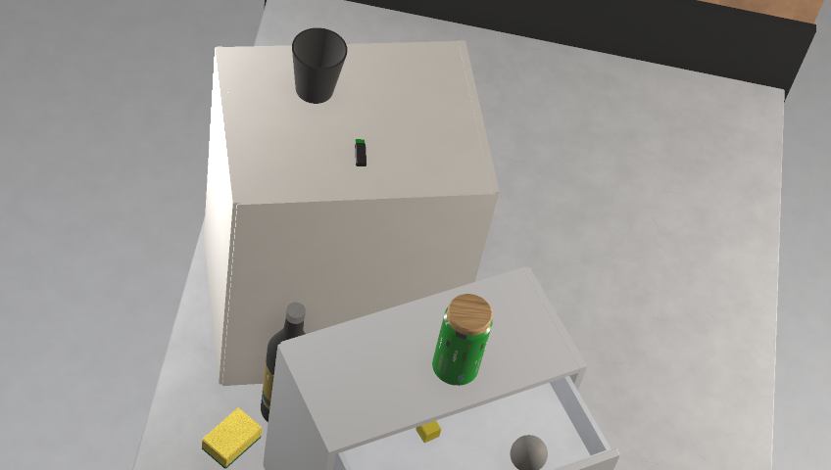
- Compute the depth of the cube at pixel column 428, row 431 in camera coordinates.
- about 8.8 feet
- What's the z-distance of the cup at pixel column 317, row 64 from the camera?
- about 9.1 feet
- Distance of the jar at pixel column 463, row 339 from the lens?
- about 8.4 feet
- Next, the distance between the ball at pixel column 528, row 452 and the spot at column 588, row 404.
- about 1.6 feet
